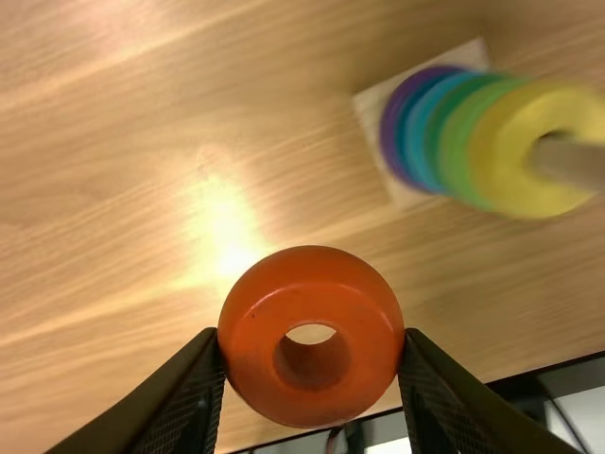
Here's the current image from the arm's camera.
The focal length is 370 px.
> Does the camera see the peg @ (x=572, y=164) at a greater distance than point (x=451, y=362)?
yes
